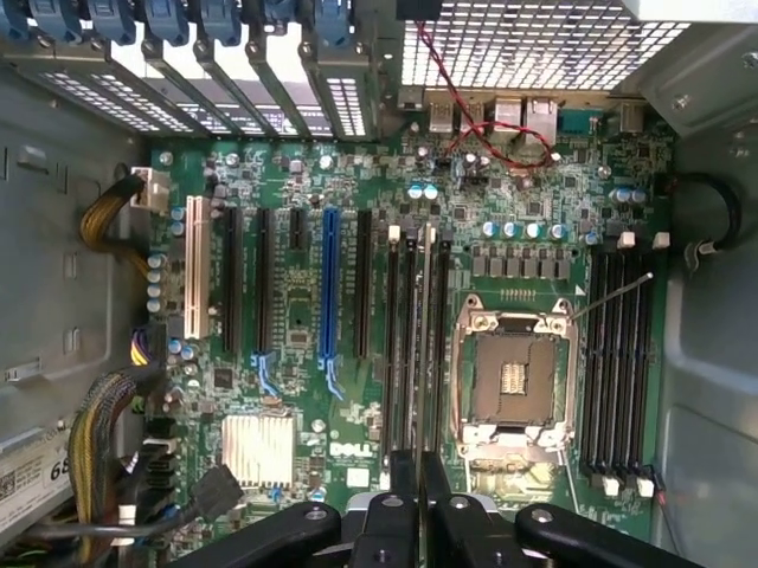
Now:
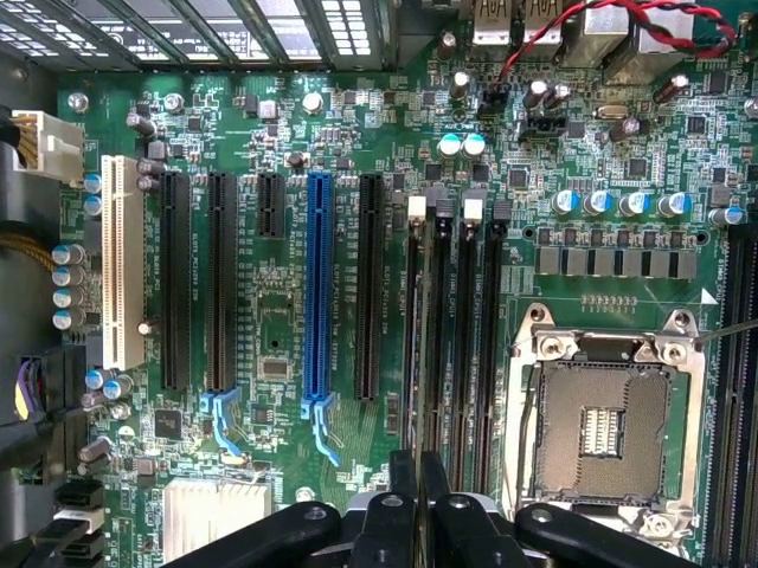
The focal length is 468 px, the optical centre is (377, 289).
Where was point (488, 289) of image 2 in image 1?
[440, 285]
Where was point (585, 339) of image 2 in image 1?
[502, 317]
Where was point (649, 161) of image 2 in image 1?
[542, 204]
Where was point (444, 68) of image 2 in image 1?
[412, 141]
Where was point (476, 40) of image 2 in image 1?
[431, 129]
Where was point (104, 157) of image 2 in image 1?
[188, 197]
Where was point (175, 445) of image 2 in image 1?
[228, 392]
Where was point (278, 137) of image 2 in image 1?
[303, 184]
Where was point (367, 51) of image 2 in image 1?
[363, 132]
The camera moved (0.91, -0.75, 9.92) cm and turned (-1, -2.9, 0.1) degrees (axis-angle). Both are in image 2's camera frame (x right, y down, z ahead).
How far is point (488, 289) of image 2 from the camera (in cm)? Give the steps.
In image 1: (440, 285)
Lens distortion: small
With the camera's turn undone = (440, 285) rotated by (1, 2.9, -0.1) degrees = (464, 277)
Disparity in x = 464 − 488 = -24 px
Pixels from centre = 464 − 377 = 87 px
Depth = (focal length × move right − pixels from centre × move ahead) / disparity = (468 × 0.91 − 87 × 9.92) / (-24) = (425.88 − 863.04) / (-24) = -437.16 / (-24) = 18.2 cm
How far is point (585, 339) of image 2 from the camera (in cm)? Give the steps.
In image 1: (502, 317)
Lens distortion: small
With the camera's turn undone = (502, 317) rotated by (1, 2.9, -0.1) degrees = (528, 309)
Disparity in x = 528 − 585 = -57 px
Pixels from centre = 528 − 377 = 151 px
Depth = (focal length × move right − pixels from centre × move ahead) / disparity = (468 × 0.91 − 151 × 9.92) / (-57) = (425.88 − 1497.92) / (-57) = -1072.04 / (-57) = 18.8 cm
